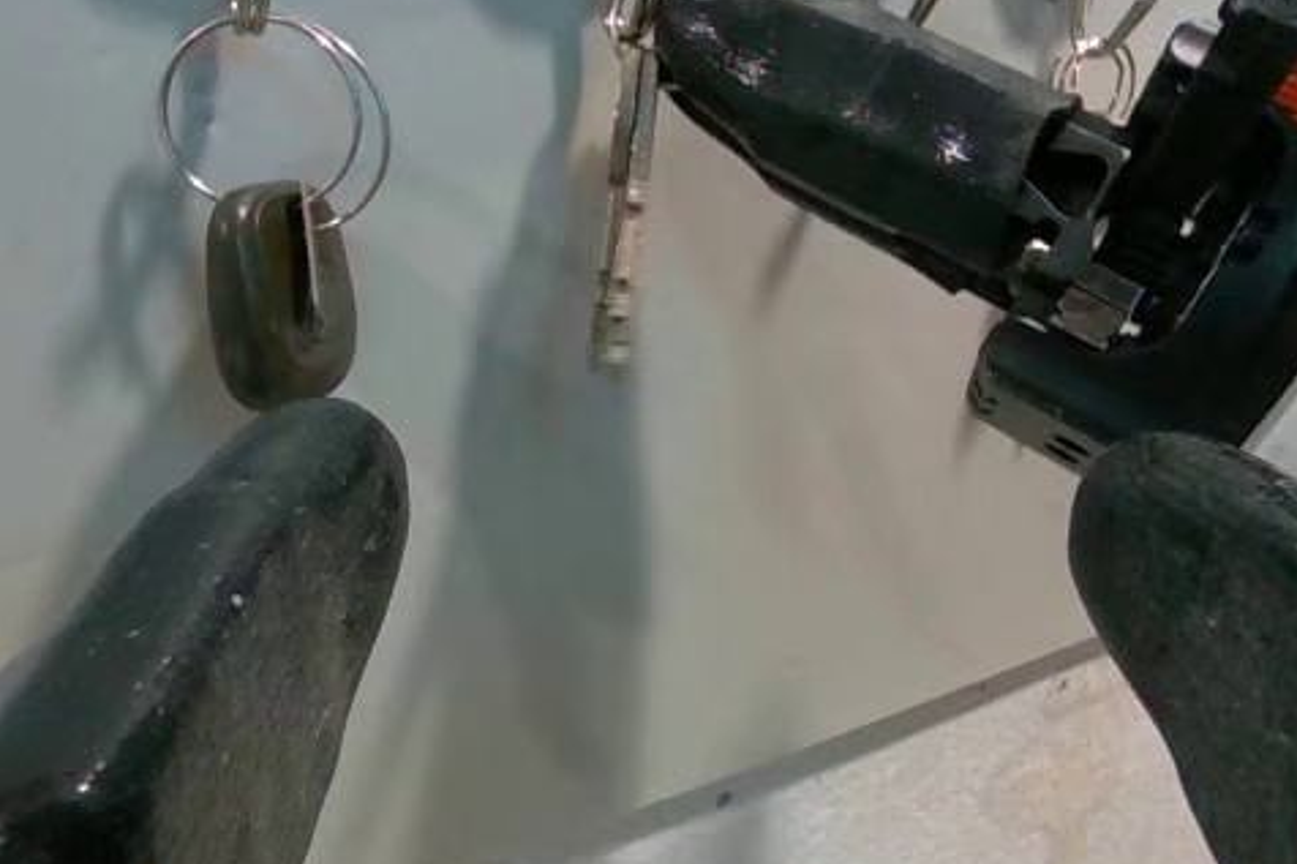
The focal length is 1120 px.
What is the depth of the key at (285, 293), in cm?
17.1
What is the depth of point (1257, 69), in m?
0.115
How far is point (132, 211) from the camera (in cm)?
15.9
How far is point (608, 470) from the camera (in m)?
0.209
